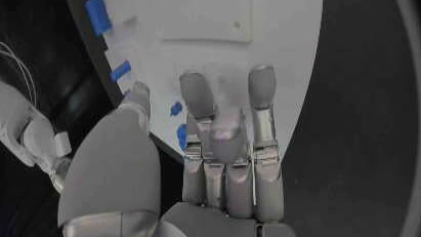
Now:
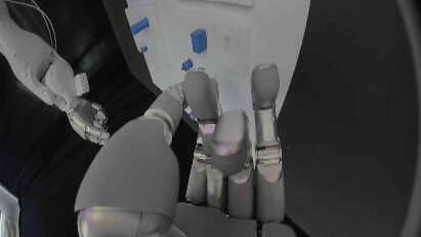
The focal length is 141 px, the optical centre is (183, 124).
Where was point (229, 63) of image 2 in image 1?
[226, 105]
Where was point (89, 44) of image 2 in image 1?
[73, 87]
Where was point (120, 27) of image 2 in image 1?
[103, 70]
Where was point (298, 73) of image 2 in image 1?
[305, 107]
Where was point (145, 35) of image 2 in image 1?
[129, 79]
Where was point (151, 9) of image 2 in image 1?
[131, 52]
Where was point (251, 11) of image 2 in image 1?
[248, 46]
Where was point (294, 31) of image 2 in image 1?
[299, 63]
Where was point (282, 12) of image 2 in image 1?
[285, 43]
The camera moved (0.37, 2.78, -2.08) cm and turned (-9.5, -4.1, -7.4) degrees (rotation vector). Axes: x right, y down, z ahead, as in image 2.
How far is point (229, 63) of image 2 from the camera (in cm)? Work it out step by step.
Match in image 1: (226, 105)
Lens distortion: too large to triangulate
Depth ≈ 16.6 cm
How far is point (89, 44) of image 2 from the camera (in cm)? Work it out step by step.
Match in image 1: (73, 87)
Lens distortion: too large to triangulate
Depth ≈ 87.3 cm
